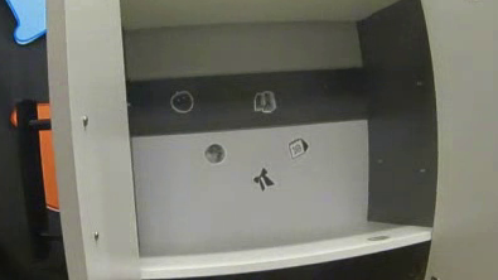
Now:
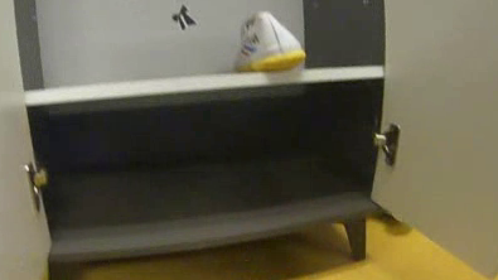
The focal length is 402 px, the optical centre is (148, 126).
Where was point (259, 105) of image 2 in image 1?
hidden
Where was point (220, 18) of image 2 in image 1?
[295, 179]
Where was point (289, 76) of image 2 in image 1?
[352, 243]
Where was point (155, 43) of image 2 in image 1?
[239, 206]
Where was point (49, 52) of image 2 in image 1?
[146, 215]
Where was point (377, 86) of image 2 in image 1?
[425, 247]
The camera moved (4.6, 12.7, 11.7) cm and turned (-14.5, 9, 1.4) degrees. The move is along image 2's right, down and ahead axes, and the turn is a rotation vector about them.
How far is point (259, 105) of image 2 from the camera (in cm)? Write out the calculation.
Match in image 1: hidden, so can't triangulate
Estimated depth ≈ 72.7 cm
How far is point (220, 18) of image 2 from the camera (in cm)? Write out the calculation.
Match in image 1: (295, 179)
Lens distortion: too large to triangulate
Estimated depth ≈ 70.4 cm
